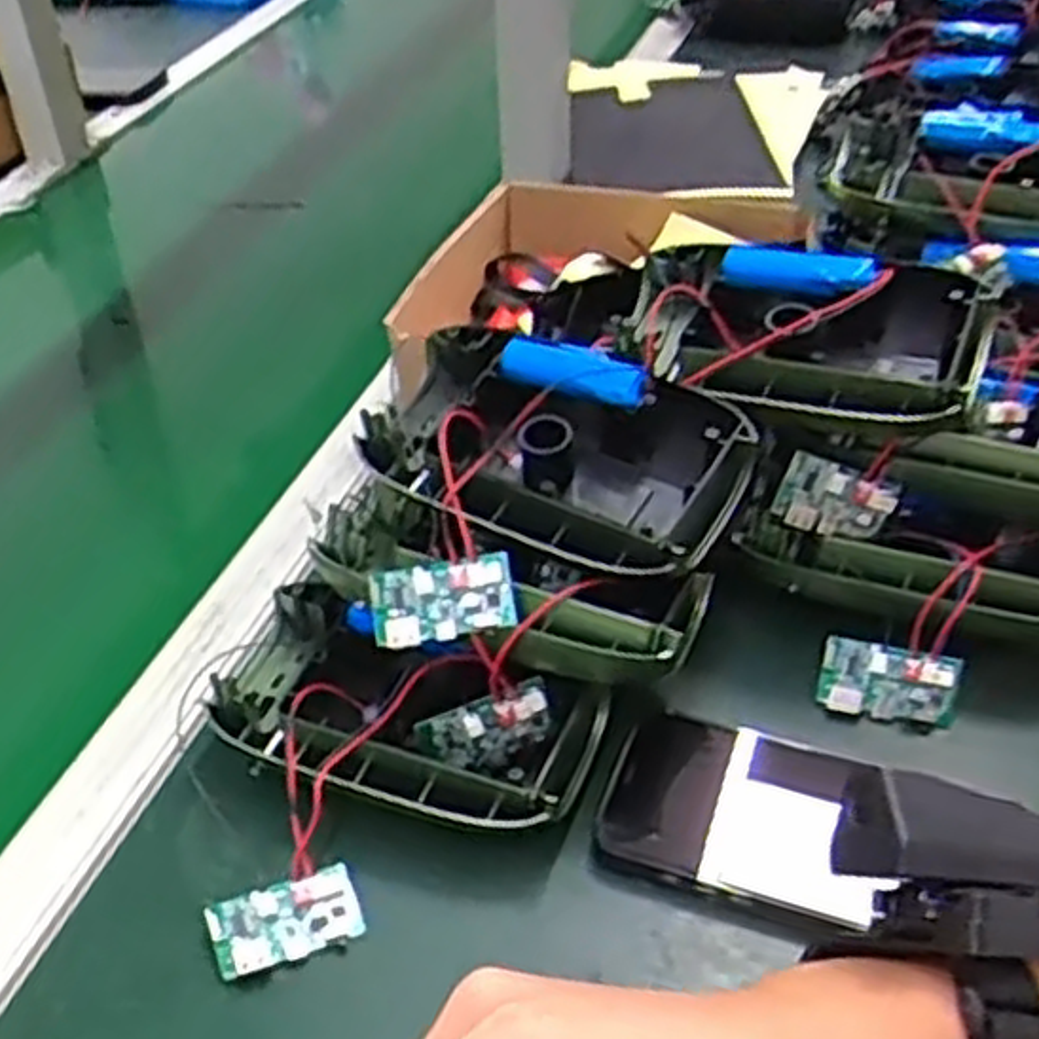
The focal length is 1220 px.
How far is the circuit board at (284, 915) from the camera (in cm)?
46.1
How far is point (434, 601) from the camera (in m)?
0.474
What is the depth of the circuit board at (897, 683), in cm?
52.5
